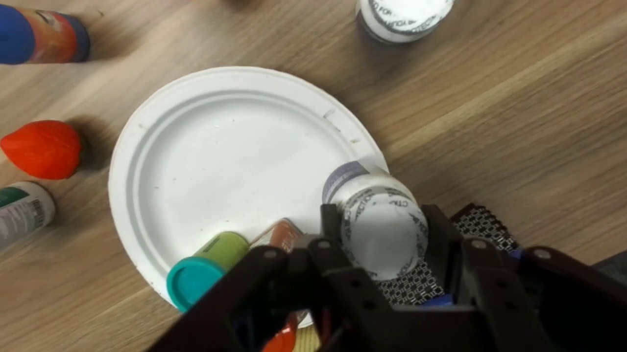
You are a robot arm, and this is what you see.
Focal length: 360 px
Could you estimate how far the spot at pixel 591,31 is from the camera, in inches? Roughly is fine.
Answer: 9
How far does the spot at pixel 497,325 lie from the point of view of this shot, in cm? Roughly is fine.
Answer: 8
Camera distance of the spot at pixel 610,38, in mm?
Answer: 239
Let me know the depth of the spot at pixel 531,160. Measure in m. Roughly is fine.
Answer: 0.27
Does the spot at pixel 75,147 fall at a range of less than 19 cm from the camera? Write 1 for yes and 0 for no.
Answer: 0
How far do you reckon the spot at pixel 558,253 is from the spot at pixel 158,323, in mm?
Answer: 333
